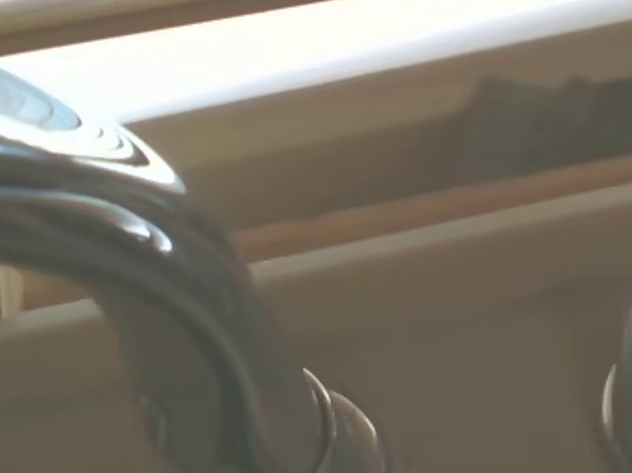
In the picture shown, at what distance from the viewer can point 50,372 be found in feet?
1.026

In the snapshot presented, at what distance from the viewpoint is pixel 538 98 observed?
46.5 cm

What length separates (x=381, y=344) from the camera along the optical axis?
0.299 meters

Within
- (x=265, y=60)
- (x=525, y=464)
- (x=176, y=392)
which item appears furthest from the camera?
(x=265, y=60)

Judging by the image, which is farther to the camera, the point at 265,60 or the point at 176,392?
the point at 265,60

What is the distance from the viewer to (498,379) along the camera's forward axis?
0.956 ft

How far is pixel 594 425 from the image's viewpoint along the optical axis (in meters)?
0.283

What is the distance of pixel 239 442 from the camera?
0.729 ft

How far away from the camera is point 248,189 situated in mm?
489

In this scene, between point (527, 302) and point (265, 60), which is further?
point (265, 60)

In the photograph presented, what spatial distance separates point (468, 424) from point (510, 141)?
0.217 metres

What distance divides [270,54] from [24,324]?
157 millimetres

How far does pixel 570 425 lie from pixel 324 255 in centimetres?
8.2

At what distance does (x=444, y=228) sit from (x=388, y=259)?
19 millimetres

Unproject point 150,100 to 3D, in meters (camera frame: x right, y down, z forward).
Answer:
(-0.064, -0.053, 0.439)

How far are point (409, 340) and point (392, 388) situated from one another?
0.014 meters

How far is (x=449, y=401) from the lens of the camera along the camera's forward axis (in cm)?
29.1

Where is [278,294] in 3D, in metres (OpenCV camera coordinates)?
(-0.010, 0.016, 0.309)

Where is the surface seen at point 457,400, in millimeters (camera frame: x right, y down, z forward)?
(37, 43, 291)

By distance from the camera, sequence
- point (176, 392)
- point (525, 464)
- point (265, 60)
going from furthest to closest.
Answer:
point (265, 60) > point (525, 464) > point (176, 392)

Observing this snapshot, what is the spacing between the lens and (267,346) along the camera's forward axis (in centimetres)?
21.4

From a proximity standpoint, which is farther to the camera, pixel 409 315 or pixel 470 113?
pixel 470 113
